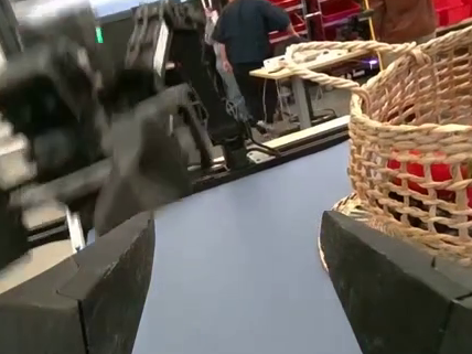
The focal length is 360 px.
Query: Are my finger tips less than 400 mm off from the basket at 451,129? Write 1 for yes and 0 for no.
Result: 1
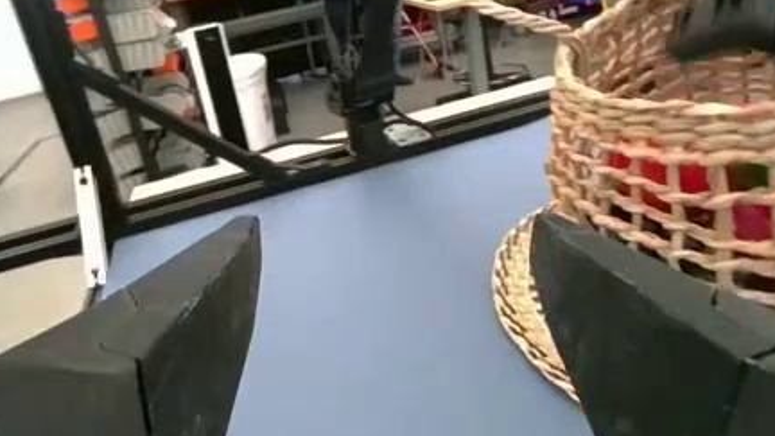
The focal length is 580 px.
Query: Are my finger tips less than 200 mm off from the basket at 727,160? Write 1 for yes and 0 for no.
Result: 0
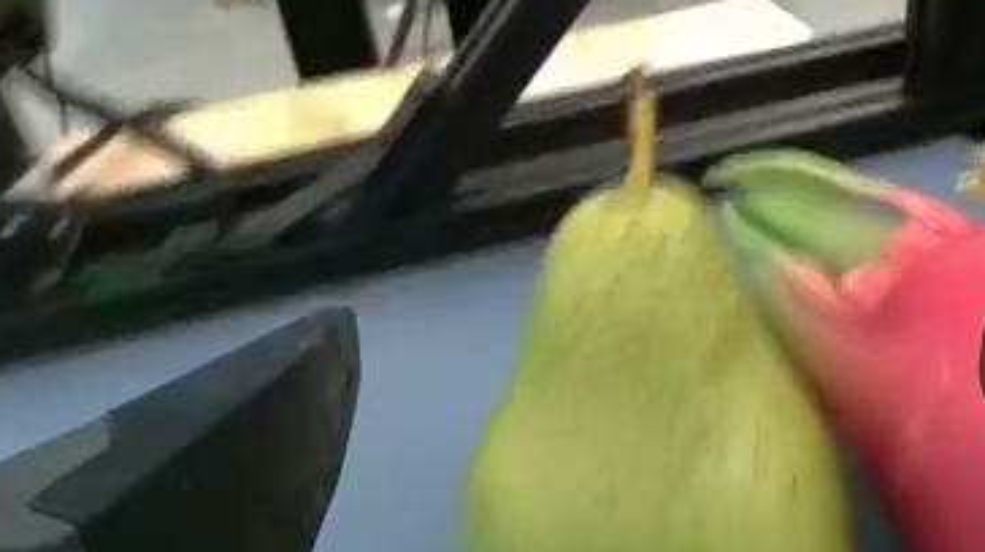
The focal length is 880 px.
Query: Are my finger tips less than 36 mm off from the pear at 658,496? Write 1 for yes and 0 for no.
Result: 0
